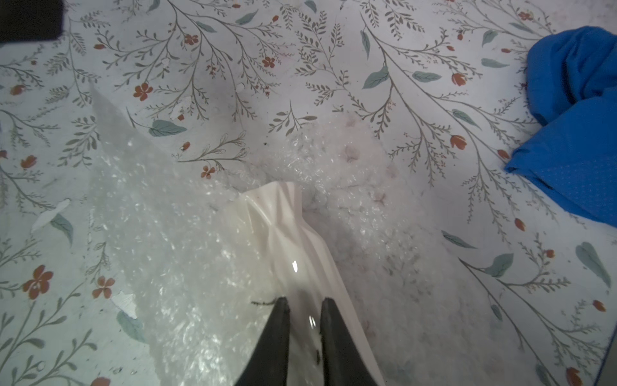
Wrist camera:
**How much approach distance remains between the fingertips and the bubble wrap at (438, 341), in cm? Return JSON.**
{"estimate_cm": 2.8}

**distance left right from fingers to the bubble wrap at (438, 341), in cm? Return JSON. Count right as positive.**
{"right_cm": 9.1}

